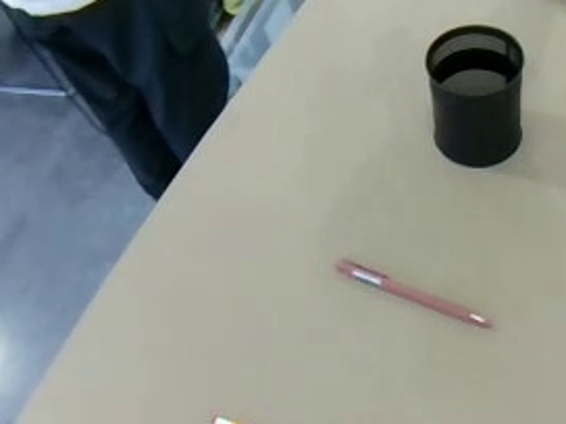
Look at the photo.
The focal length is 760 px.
> Ignore everything else; how wide is the holder? (in centimetres) Tell me briefly.
Measured across, the holder comes to 7.6 cm.
> How long is the holder please? (in centimetres) Tell me briefly.
End to end, the holder spans about 12.7 cm.
> Measure how far the brown pen at (413, 296) and the holder at (475, 94) are from each other. (in centimetres) Use a full sentence.
The straight-line distance between the brown pen and the holder is 17.4 cm.
